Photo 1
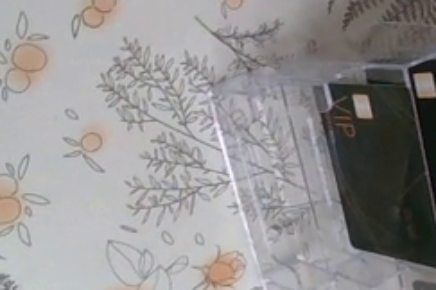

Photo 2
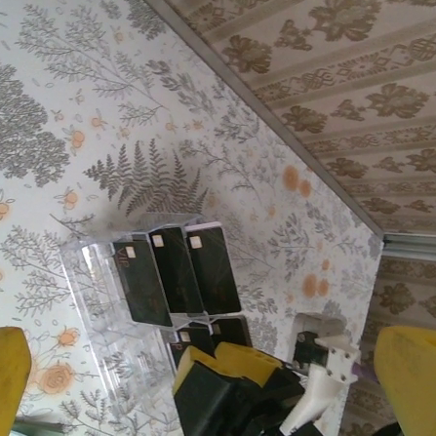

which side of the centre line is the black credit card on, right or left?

left

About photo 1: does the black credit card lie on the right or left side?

right

